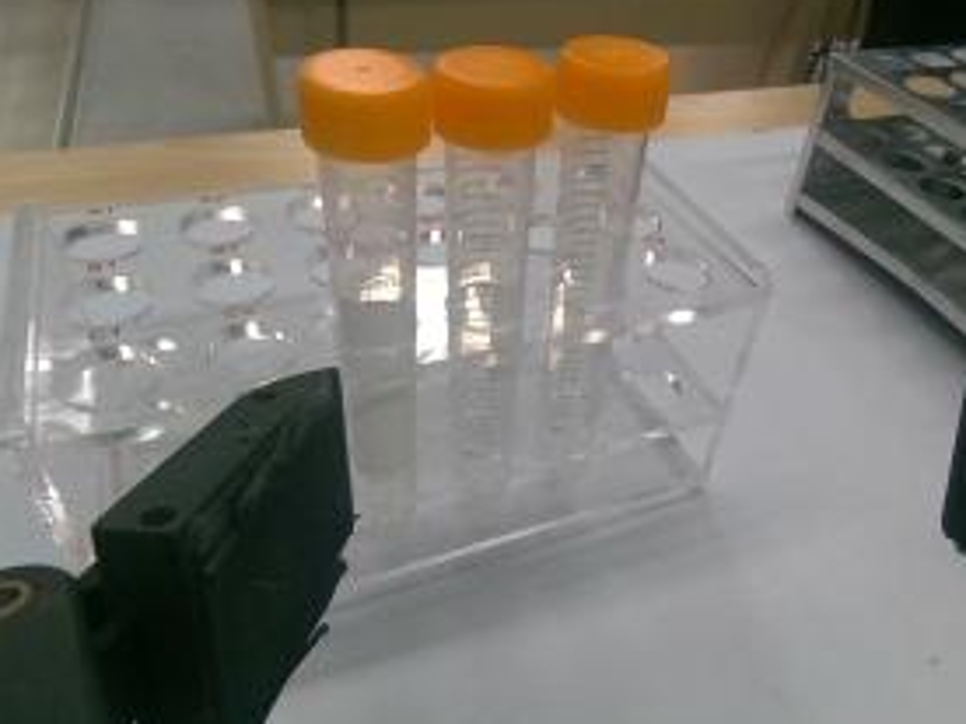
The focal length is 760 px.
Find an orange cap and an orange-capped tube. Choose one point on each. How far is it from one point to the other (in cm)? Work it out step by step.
Orange cap: at (362, 85), depth ≈ 11.6 cm
Orange-capped tube: at (491, 78), depth ≈ 12.3 cm
Difference in the image plane ≈ 1.9 cm
Depth difference = 12.3 - 11.6 = 0.7 cm
Distance = sqrt(difference in the image plane^2 + depth difference^2) = sqrt(1.9^2 + 0.7^2) = 2.0 cm
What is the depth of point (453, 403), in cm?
16.7
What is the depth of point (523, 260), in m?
0.151
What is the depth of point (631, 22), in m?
1.538
